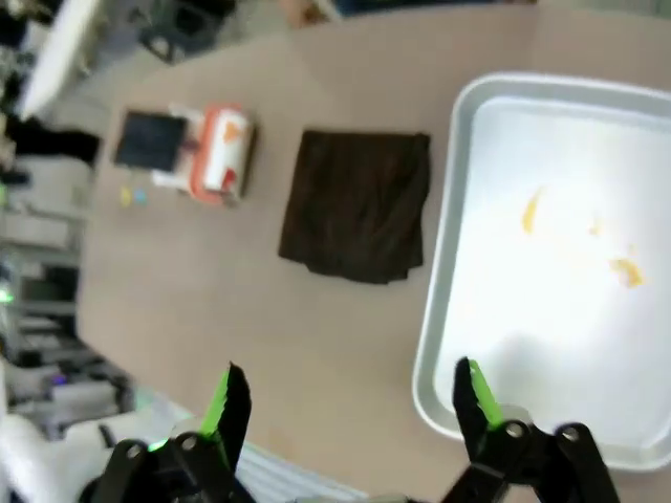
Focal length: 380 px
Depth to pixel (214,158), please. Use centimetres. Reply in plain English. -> The distance between the lens and pixel (214,158) is 46.0cm.
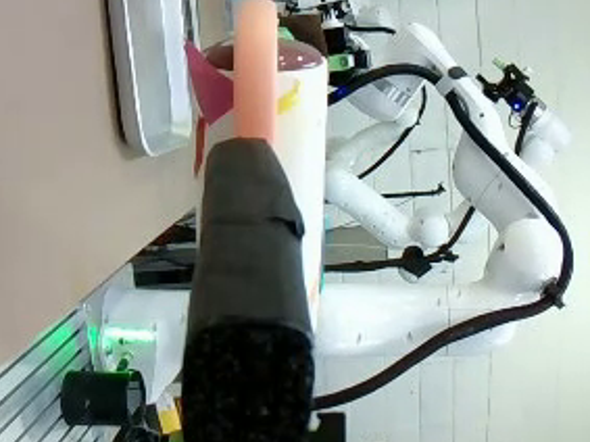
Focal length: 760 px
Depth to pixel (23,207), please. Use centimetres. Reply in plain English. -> The distance between the lens and pixel (23,207) is 60.7cm.
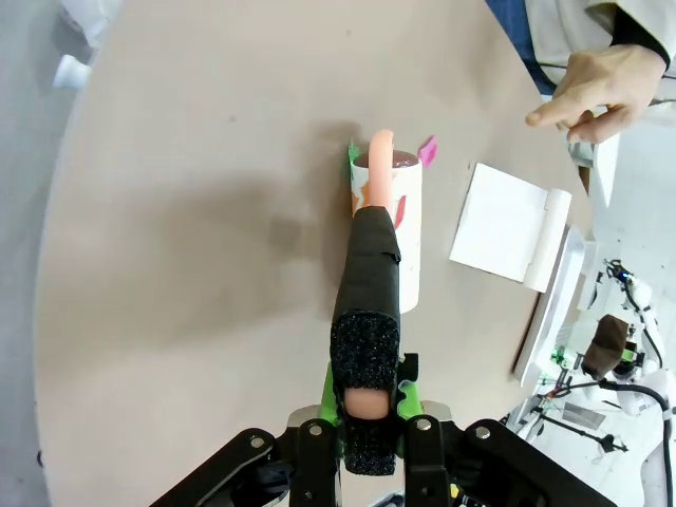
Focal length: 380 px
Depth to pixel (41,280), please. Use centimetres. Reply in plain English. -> The distance between the lens and pixel (41,280) is 13.4cm.
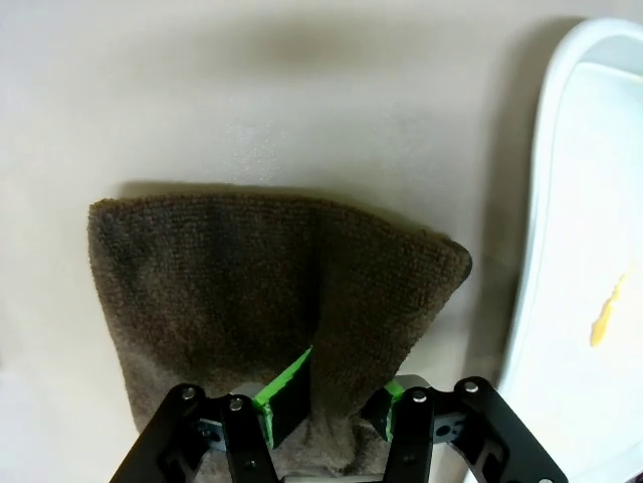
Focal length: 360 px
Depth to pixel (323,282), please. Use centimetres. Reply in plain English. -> The distance between the lens and pixel (323,282) is 12.0cm.
